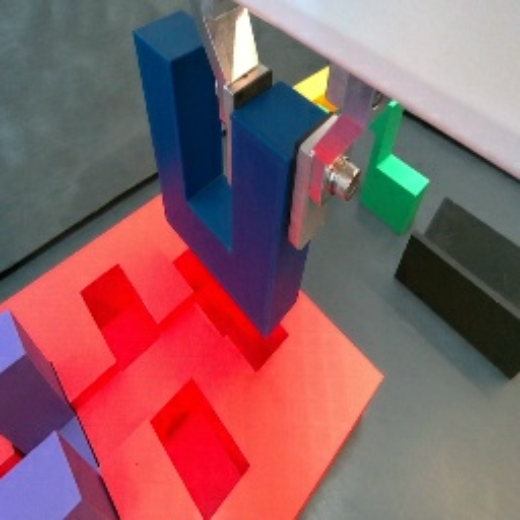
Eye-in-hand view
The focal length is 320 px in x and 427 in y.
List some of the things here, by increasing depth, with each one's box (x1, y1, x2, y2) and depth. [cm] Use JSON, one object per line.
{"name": "purple block", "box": [0, 433, 118, 520], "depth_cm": 13.5}
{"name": "purple block", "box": [0, 311, 75, 453], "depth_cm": 18.4}
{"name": "red puzzle board", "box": [0, 197, 382, 520], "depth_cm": 24.1}
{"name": "black block", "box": [396, 199, 520, 378], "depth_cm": 27.6}
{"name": "green L-shaped block", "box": [362, 102, 429, 234], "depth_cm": 35.1}
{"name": "yellow block", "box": [295, 67, 337, 112], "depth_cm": 46.4}

